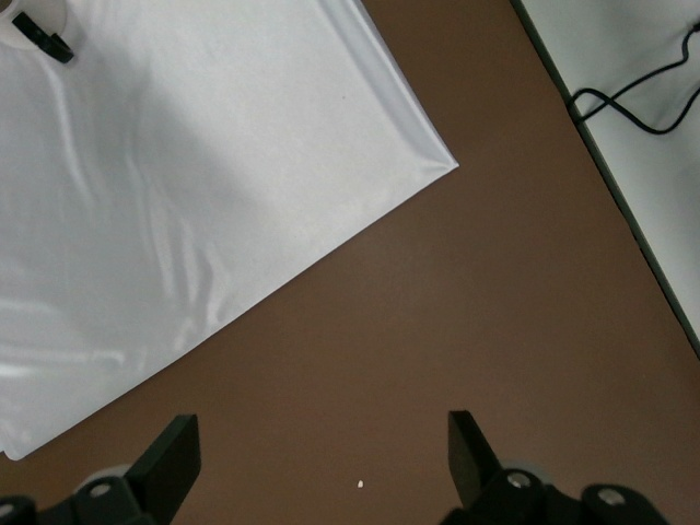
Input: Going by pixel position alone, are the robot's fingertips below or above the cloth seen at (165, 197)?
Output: In the shot, the robot's fingertips are below the cloth seen at (165, 197).
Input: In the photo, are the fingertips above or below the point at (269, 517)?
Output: In the photo, the fingertips are above the point at (269, 517).
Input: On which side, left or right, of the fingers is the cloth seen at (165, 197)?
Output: Confirmed: left.
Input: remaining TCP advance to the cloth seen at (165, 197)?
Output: Estimated 0.363 m.
